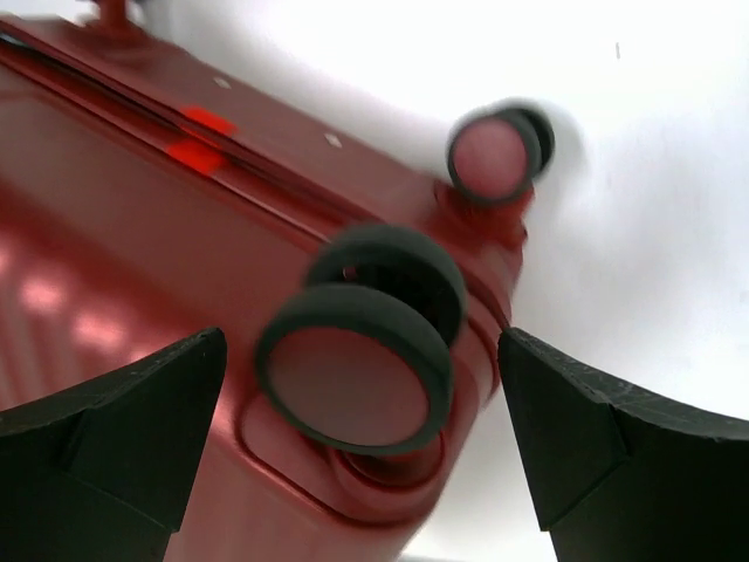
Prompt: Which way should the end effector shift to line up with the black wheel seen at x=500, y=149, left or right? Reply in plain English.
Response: With respect to the fingers, the black wheel seen at x=500, y=149 is located on the right.

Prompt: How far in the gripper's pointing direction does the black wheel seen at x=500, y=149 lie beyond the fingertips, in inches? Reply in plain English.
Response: The forward offset of the black wheel seen at x=500, y=149 from the gripper's fingertips along the gripper's axis is 5.6 inches.

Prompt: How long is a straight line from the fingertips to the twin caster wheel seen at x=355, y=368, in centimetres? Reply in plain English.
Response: The distance from the fingertips to the twin caster wheel seen at x=355, y=368 is 1.1 centimetres.

